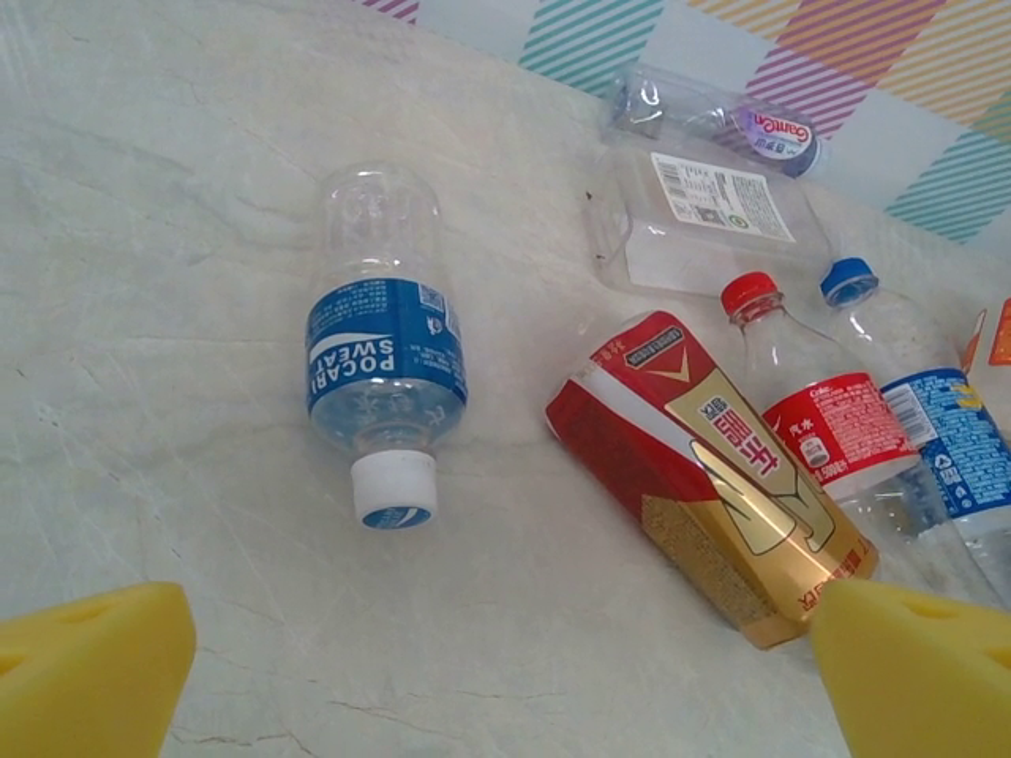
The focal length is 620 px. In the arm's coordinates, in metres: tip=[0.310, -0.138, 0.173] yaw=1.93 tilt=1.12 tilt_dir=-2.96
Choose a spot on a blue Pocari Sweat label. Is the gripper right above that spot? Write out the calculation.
Blue Pocari Sweat label: pixel (384, 356)
Where the gripper would land: (350, 736)
Offset right in the picture ≈ -0.012 m (as if seen from straight overhead; perspective puts the point's pixel right of the landing spot)
Offset up in the picture ≈ 0.112 m
Picture right, in the arm's axes = (cos(yaw), sin(yaw)) = (cos(1.93), sin(1.93)) = (-0.352, 0.936)
Picture up, in the arm's axes = (-sin(yaw), cos(yaw)) = (-0.936, -0.352)
Move = offset right × picture right + offset up × picture up = -0.012 × (-0.352, 0.936) + 0.112 × (-0.936, -0.352) = (-0.101, -0.051) m
Goal = tip + move = (0.310, -0.138) + (-0.101, -0.051) = (0.209, -0.189) m
Length of the move = √((-0.101)² + (-0.051)²) = 0.113 m
Lined up (within 0.02 m)? 0.113 ≥ 0.02, so no
